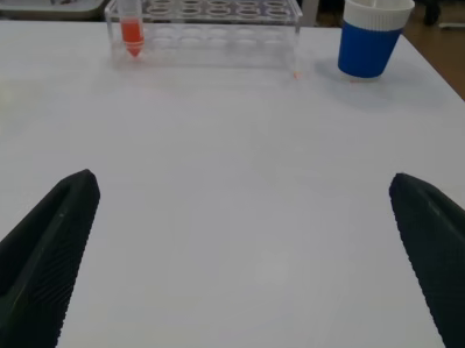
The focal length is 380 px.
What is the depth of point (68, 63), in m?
0.518
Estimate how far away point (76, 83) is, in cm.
47.6
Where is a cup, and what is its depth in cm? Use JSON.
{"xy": [378, 9], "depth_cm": 42.1}
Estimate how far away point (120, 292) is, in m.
0.262
